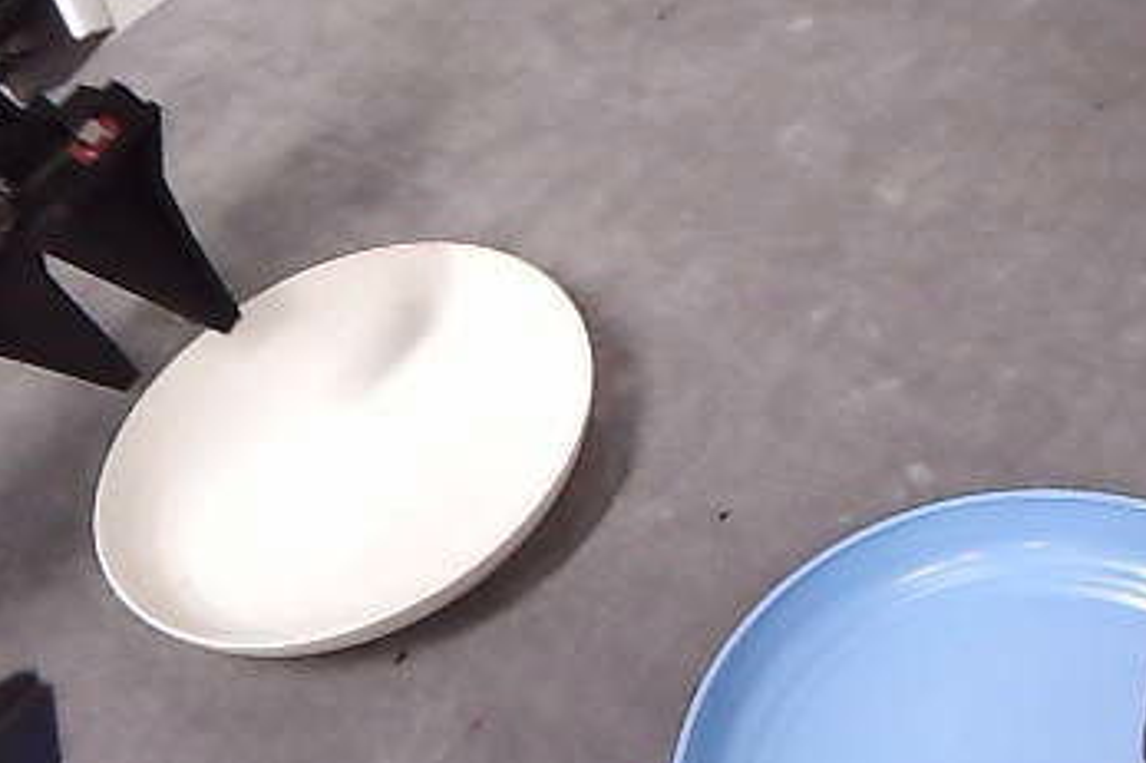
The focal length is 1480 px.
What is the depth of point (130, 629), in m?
0.559
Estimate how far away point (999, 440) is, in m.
0.500
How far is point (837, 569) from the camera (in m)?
0.457
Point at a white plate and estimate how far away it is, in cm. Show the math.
Pixel: (345, 460)
Edges: (126, 600), (571, 303)
Apparent size = sqrt((571 - 126)**2 + (600 - 303)**2) = 535 px
Actual size ~ 19.7 cm
Distance from the camera = focal length * actual size / apparent size = 1480 * 19.7 / 535 = 54.5 cm
